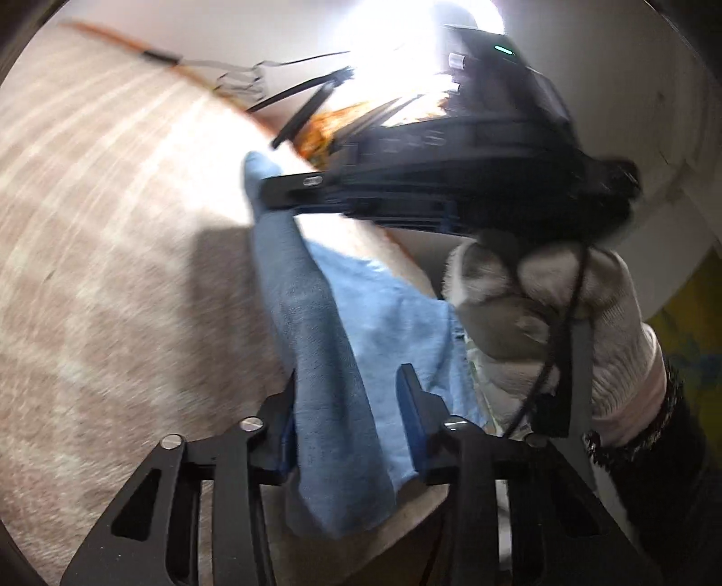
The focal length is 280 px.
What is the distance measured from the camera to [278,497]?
122 millimetres

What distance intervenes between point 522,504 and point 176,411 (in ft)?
0.478

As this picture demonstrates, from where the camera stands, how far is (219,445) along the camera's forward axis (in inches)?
2.79

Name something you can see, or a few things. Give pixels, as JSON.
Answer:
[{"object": "pants", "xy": [334, 383]}]

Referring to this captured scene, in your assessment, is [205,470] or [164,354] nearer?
[205,470]

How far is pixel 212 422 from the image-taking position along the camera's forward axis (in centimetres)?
12.2

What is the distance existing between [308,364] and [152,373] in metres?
0.084

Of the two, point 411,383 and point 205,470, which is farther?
point 411,383

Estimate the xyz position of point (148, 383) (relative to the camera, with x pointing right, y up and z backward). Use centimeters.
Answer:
(-10.1, -3.9, -10.2)

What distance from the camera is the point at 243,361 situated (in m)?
0.163

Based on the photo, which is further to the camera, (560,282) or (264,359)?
(264,359)

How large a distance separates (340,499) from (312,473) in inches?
0.74

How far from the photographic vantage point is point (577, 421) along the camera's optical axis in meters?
0.087

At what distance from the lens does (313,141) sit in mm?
407

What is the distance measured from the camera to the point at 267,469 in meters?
0.066

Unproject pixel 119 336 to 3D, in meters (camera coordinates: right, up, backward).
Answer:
(-0.117, -0.017, -0.099)

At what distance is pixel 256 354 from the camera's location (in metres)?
0.174

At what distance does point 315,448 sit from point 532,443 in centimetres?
7.5
